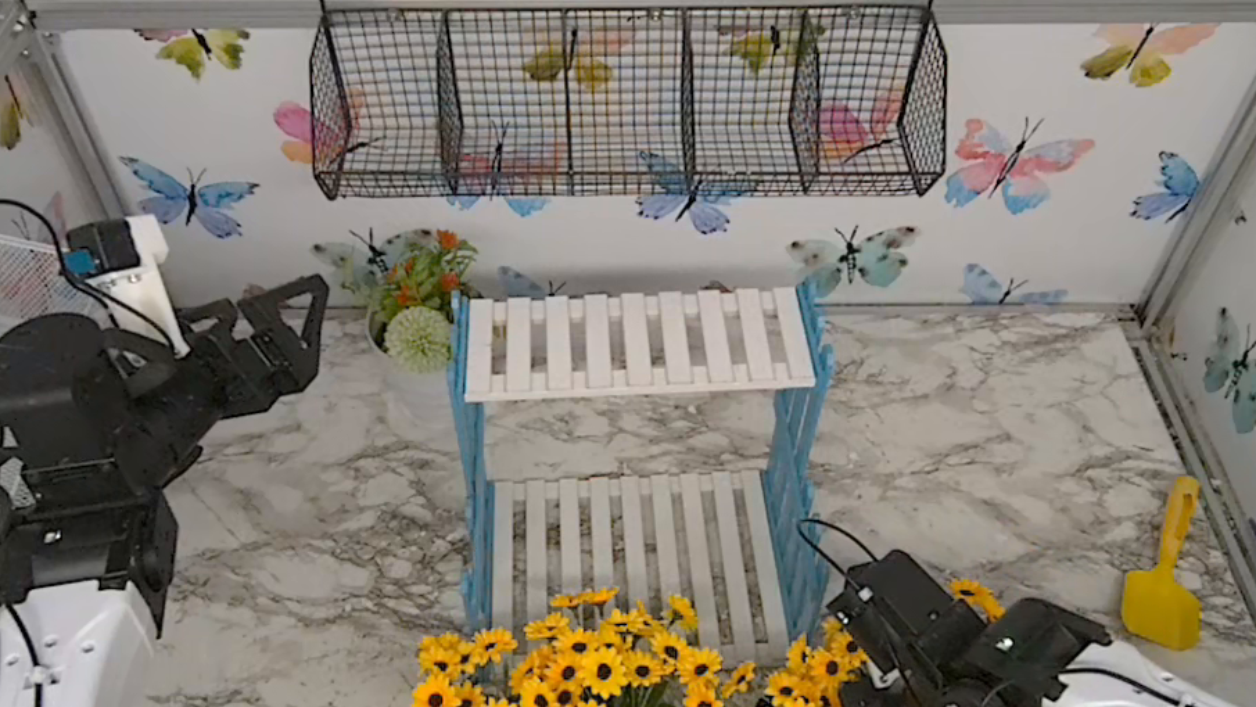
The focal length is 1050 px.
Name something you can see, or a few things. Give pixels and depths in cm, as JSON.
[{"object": "blue white slatted shelf", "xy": [664, 449], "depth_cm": 111.4}, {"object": "red green flower pot", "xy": [409, 326], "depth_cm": 99.3}]
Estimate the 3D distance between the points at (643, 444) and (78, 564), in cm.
65.8
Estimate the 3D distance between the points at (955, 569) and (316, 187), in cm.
70.0
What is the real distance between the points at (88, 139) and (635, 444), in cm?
64.1
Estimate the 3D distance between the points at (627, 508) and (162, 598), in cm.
53.4
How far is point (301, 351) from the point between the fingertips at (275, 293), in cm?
7.9
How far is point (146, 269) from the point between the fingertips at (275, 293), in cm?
11.1
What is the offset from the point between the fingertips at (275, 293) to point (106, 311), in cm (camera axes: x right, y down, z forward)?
-6.6, 2.4, -11.4
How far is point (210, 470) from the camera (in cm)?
108.9
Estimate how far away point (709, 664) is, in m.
0.79
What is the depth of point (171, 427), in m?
0.63
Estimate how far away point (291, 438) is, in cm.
111.9
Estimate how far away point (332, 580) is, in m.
1.01
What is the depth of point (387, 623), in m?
0.98
